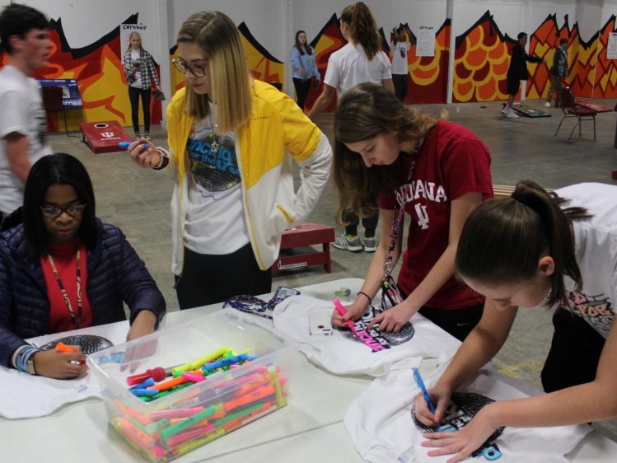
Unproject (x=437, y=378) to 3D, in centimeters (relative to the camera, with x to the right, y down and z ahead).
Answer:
(32, 37, 150)

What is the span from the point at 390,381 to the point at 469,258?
50cm

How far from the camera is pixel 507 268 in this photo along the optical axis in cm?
113

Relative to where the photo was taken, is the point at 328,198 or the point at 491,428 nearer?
the point at 491,428

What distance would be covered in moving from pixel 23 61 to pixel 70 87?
6.97 m

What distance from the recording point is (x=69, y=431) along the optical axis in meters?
1.35

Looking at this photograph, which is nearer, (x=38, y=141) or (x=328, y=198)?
(x=38, y=141)

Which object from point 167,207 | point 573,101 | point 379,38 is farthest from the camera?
point 573,101

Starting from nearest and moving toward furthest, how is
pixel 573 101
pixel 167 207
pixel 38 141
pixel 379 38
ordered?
pixel 38 141
pixel 379 38
pixel 167 207
pixel 573 101

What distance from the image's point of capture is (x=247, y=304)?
1959 mm

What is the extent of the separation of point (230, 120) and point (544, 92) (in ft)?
43.9

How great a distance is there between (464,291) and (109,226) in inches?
44.2

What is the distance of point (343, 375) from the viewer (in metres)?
1.57

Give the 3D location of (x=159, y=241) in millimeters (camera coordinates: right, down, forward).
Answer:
(-1134, 78, 4571)

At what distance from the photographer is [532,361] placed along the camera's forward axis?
9.65 feet

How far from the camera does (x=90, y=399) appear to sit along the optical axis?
1.46 meters

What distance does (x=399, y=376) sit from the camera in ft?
5.04

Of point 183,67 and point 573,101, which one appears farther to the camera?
point 573,101

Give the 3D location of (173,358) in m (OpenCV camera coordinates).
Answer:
(-0.34, 0.32, 1.53)

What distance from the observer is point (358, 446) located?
1.29 m

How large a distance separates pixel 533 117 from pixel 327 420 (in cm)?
1071

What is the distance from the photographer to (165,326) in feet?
6.05

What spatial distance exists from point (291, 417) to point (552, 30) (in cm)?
1413
